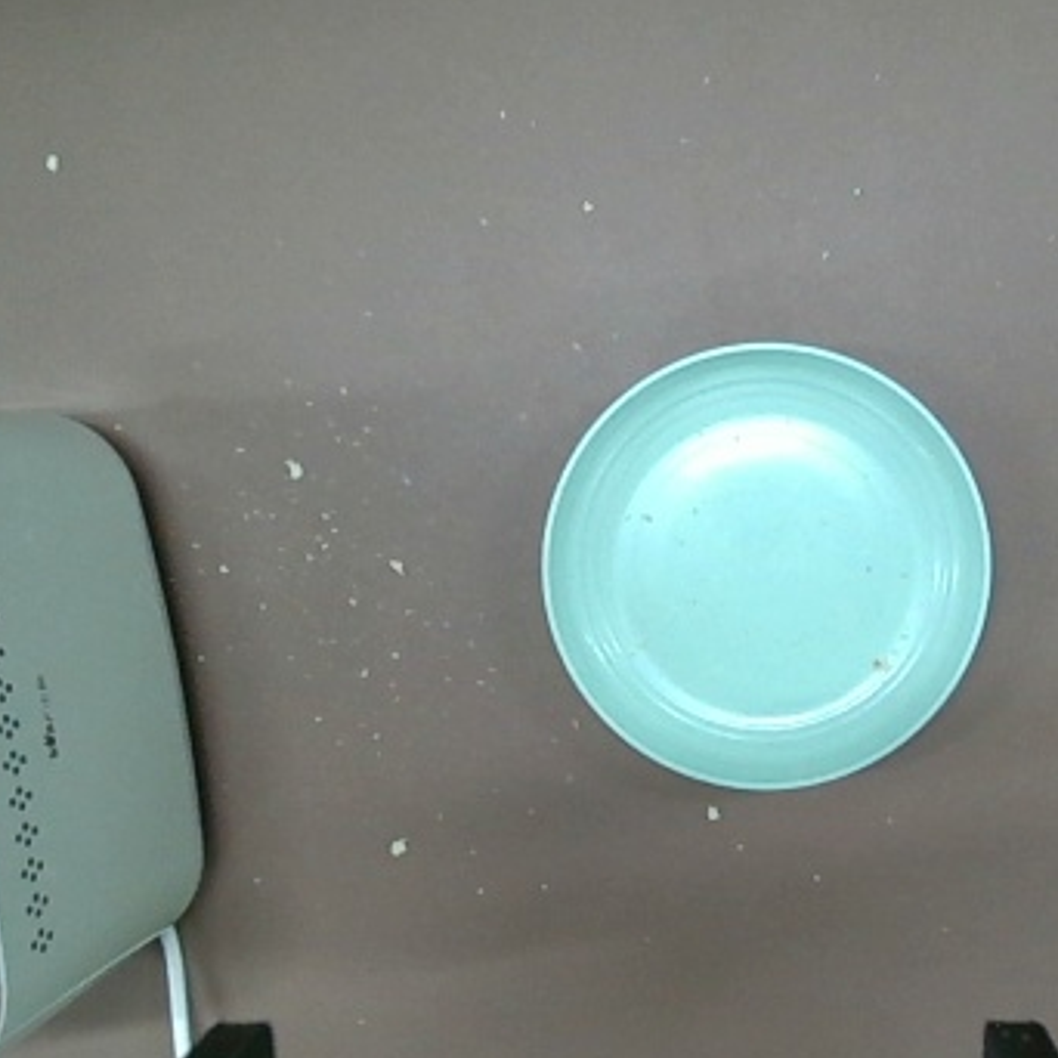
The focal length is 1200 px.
Q1. For someone facing the lens head-on, which arm, left or right, could reach the toaster at (35, 691) without crossing their body?
A1. Right.

Q2. Which side border of the image, left or right, has less space between it and the pale green plate at (765, 564)?
A2. Right.

Q3. Bucketing x into two bins where bin 0 is the left half, which does the toaster at (35, 691) fall in, column 1 or column 0?
A3. Column 0.

